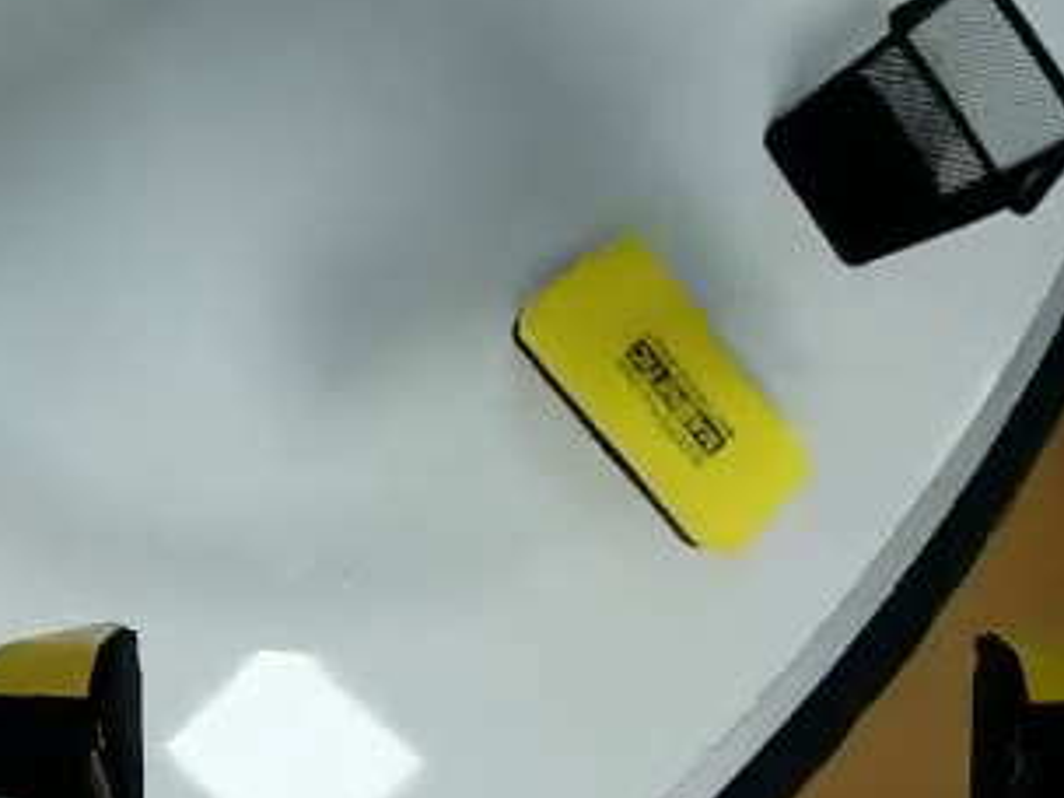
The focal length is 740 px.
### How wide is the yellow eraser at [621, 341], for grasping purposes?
roughly 52 millimeters

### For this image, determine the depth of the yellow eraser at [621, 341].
roughly 236 millimeters

